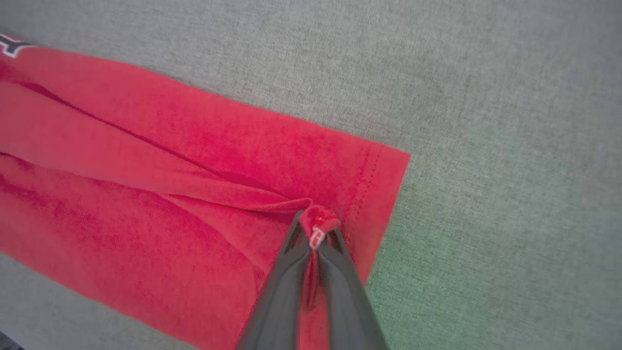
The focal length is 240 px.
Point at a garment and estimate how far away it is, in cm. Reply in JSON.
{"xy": [163, 176], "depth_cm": 12.0}
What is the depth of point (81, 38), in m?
0.147
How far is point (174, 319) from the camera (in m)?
0.124
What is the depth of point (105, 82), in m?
0.128
